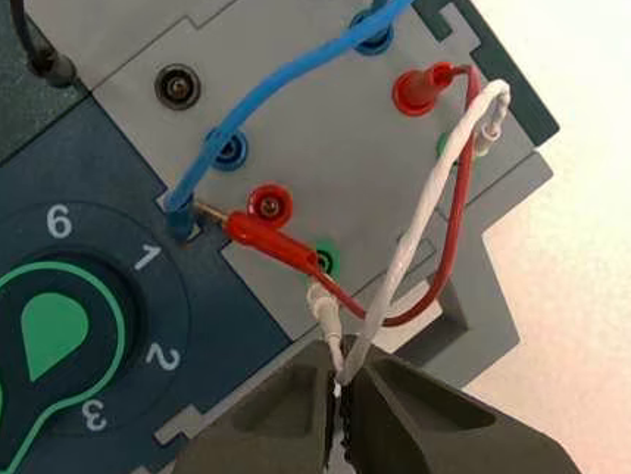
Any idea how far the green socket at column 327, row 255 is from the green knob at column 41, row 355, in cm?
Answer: 8.9 cm.
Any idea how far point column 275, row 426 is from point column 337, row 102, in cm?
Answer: 12.6 cm.
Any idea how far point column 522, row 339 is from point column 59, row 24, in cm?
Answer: 23.6 cm.
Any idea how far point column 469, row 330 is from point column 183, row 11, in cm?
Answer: 13.5 cm.
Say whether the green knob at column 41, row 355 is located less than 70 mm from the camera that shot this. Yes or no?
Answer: No.
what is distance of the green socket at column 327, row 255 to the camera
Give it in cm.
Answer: 19.9 cm.
